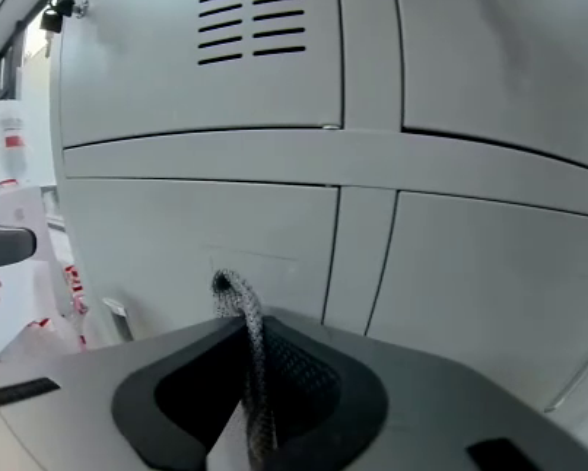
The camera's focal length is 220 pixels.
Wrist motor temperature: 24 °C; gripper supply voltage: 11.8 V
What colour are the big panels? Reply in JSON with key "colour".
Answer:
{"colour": "grey"}
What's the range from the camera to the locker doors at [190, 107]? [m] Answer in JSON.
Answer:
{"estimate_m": 0.111}
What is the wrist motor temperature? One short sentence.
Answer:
The wrist motor temperature is 24 °C.
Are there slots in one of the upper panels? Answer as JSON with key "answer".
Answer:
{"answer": "yes"}
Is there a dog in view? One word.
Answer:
No
